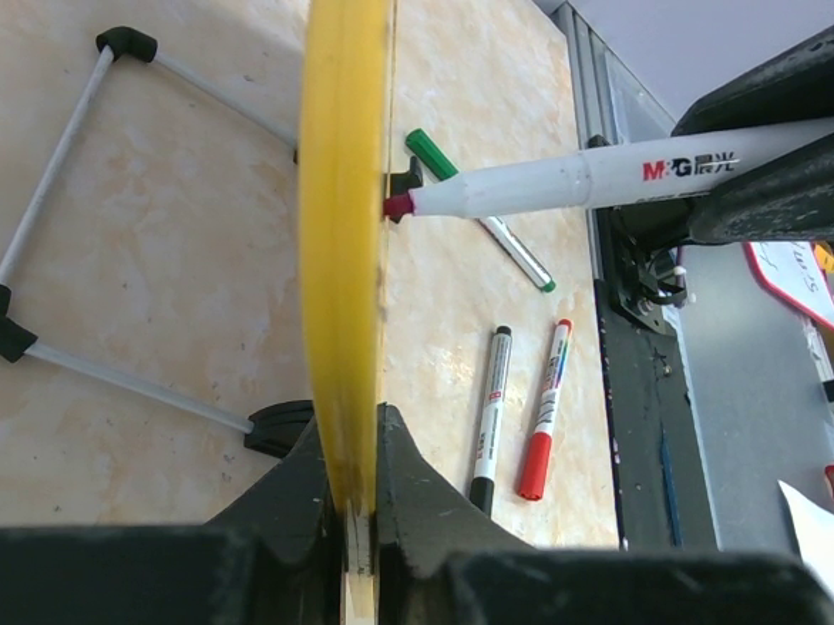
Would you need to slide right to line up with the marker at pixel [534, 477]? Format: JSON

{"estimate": true}

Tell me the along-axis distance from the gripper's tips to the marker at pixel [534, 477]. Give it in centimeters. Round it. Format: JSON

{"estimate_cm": 8}

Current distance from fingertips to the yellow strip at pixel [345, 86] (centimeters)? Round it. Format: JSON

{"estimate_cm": 10}

